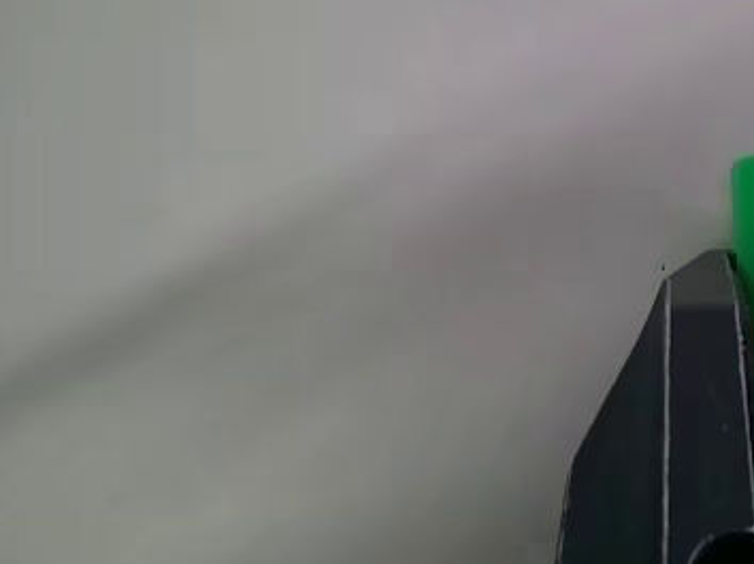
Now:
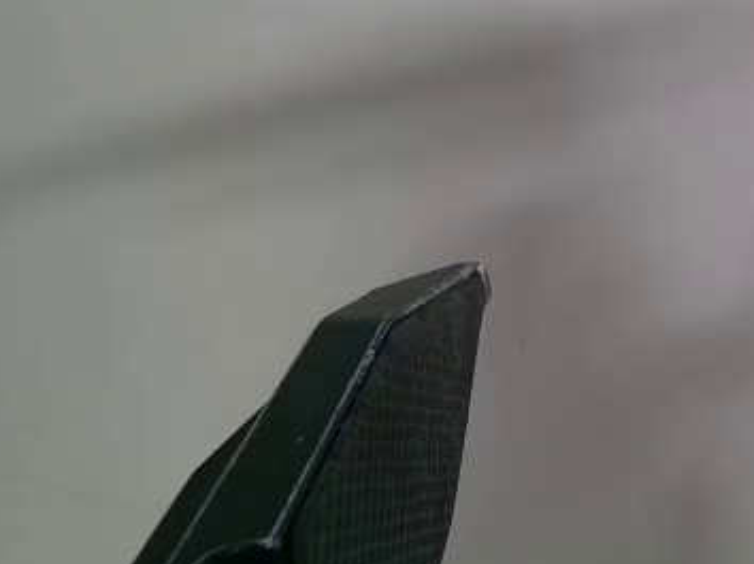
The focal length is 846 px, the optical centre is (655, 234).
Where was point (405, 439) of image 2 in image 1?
on the gripper
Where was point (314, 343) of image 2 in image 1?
on the gripper
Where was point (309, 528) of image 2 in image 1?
on the gripper
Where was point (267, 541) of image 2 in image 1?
on the gripper
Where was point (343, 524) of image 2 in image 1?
on the gripper
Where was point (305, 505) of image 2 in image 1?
on the gripper
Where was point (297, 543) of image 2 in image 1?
on the gripper
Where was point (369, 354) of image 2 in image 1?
on the gripper
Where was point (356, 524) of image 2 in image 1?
on the gripper
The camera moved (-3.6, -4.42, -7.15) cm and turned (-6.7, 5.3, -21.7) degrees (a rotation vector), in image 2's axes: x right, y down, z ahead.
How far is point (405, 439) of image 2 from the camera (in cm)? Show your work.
Match in image 1: it moves with the camera, so can't triangulate
Depth ≈ 7.6 cm
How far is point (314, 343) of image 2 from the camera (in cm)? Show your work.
Match in image 1: it moves with the camera, so can't triangulate
Depth ≈ 7.2 cm
